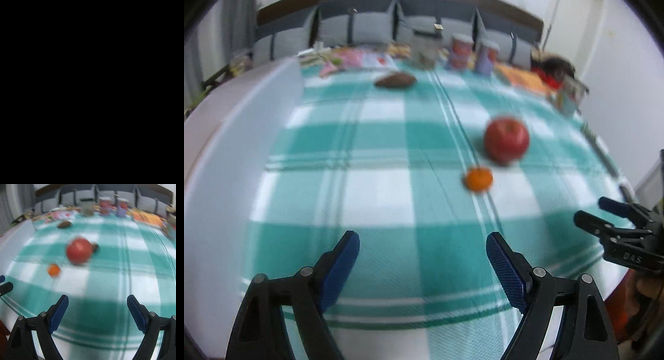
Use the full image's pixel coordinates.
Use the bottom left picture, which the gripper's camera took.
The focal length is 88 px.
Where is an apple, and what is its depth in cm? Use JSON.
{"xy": [79, 251], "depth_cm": 18.7}
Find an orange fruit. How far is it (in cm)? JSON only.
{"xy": [54, 270], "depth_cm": 19.5}
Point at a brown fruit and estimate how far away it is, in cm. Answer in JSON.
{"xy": [64, 224], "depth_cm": 34.7}
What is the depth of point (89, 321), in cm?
14.7
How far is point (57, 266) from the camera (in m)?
0.204
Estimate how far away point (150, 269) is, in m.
0.211
